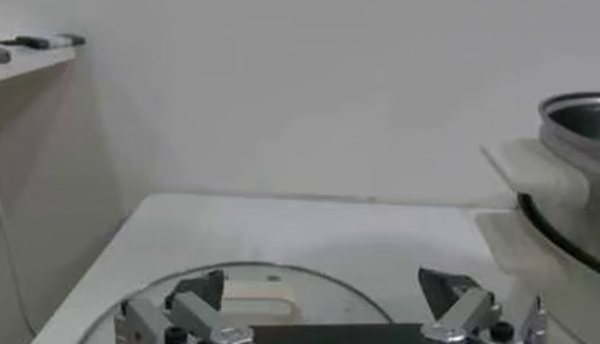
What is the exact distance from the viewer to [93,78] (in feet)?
2.273

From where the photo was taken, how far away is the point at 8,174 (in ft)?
2.441

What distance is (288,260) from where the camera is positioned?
0.569m

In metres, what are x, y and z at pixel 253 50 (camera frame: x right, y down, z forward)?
(-0.064, -0.167, 0.670)

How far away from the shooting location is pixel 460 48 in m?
0.656

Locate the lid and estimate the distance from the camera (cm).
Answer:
[265, 295], 39.5 cm

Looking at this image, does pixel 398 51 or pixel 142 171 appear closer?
pixel 398 51

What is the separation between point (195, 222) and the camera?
65.1cm

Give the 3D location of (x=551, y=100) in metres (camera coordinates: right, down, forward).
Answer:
(0.208, -0.059, 0.404)

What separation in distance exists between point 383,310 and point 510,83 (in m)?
0.375

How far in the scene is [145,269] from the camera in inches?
21.21

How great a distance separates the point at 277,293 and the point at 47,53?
42.8cm

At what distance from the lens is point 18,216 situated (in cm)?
76.7

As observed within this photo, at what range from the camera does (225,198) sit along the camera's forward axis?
72.7 cm

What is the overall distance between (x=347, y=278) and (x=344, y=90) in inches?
10.66

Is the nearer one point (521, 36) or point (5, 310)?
point (521, 36)

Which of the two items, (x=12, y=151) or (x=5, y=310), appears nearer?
(x=12, y=151)

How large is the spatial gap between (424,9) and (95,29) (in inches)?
17.59
